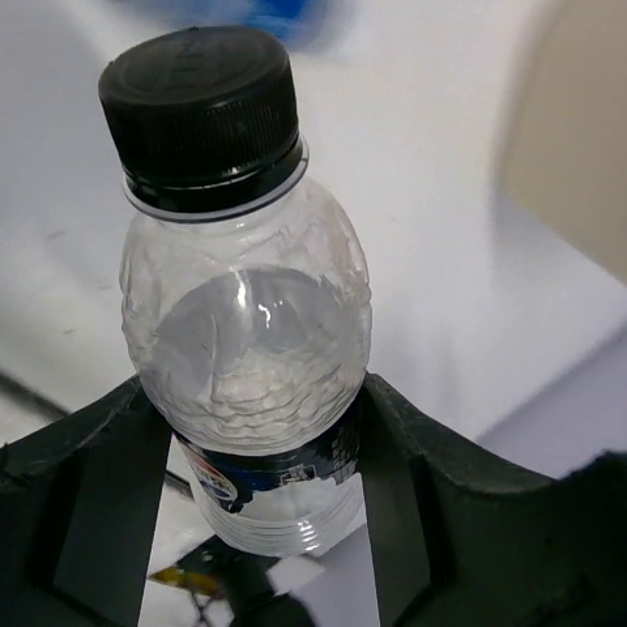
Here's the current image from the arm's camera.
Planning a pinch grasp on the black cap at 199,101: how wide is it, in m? Approximately 0.029 meters.
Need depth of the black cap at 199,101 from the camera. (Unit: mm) Approximately 72 millimeters.
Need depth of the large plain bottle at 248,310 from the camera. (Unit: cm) Approximately 9.6 centimeters.
